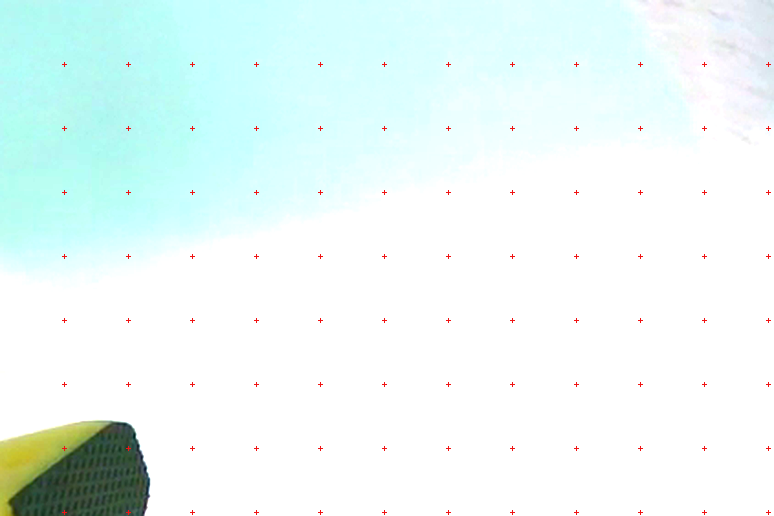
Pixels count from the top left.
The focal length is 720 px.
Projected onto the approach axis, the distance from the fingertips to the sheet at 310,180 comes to 0.105 meters.
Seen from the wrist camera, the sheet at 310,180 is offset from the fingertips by 0.047 meters to the left.
